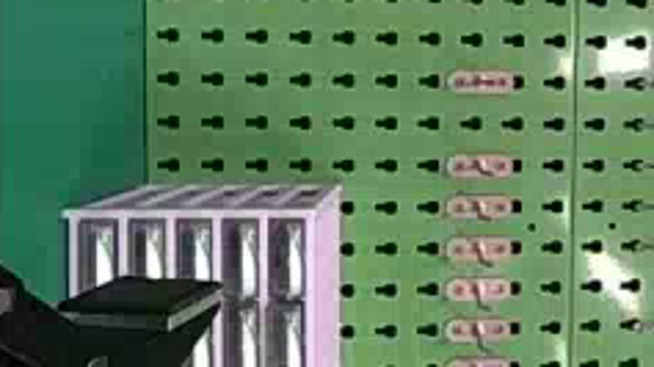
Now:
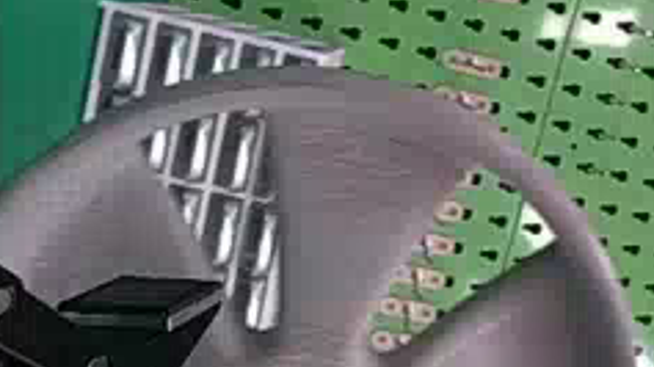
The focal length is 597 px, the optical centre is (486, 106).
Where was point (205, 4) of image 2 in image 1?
[185, 174]
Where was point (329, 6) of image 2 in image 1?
[315, 144]
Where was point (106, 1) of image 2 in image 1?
[70, 211]
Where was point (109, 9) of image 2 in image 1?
[73, 220]
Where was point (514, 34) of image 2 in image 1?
[517, 121]
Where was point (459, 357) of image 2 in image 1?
out of view
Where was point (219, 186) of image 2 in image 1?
out of view
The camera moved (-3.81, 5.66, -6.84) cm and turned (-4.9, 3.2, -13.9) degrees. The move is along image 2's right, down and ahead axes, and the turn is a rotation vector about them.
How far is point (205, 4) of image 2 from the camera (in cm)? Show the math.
Match in image 1: (185, 174)
Lens distortion: small
With the camera's turn undone = (185, 174) rotated by (4.9, -3.2, 13.9) degrees = (141, 44)
Disparity in x = 141 - 205 = -64 px
Pixels from centre = 141 - 486 = -345 px
Depth = (focal length * move right - pixels from centre * move ahead) / disparity = (597 * (-3.81) - (-345) * (-6.84)) / (-64) = (-2274.57 - 2359.8) / (-64) = -4634.37 / (-64) = 72.4 cm
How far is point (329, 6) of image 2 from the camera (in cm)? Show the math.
Match in image 1: (315, 144)
Lens distortion: small
With the camera's turn undone = (315, 144) rotated by (4.9, -3.2, 13.9) degrees = (280, 47)
Disparity in x = 280 - 329 = -49 px
Pixels from centre = 280 - 486 = -206 px
Depth = (focal length * move right - pixels from centre * move ahead) / disparity = (597 * (-3.81) - (-206) * (-6.84)) / (-49) = (-2274.57 - 1409.04) / (-49) = -3683.61 / (-49) = 75.2 cm
